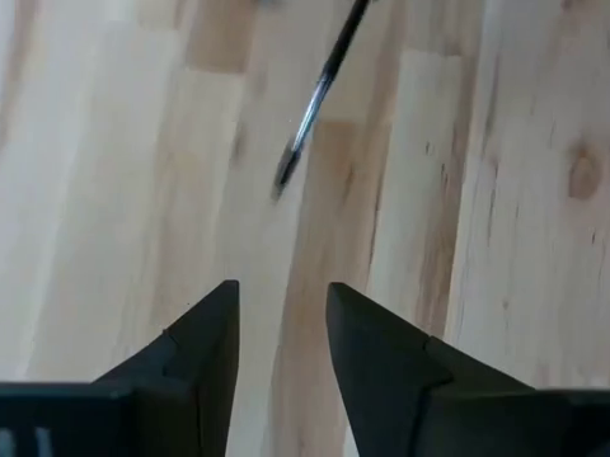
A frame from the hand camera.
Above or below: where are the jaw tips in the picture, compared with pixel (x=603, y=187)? Below.
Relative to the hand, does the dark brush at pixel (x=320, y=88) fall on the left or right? right
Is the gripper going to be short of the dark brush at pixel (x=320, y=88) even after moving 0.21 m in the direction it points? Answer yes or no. No.
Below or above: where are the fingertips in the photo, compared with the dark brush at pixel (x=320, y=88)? Below.
